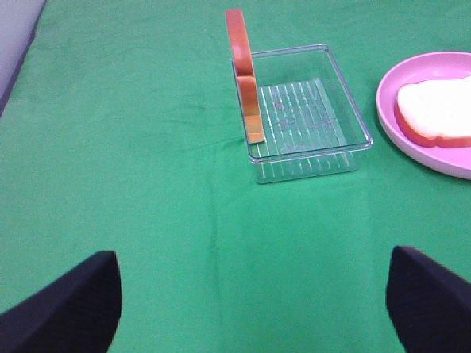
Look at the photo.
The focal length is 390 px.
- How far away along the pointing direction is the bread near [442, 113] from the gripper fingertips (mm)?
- About 356 millimeters
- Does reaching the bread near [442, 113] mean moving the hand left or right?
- Right
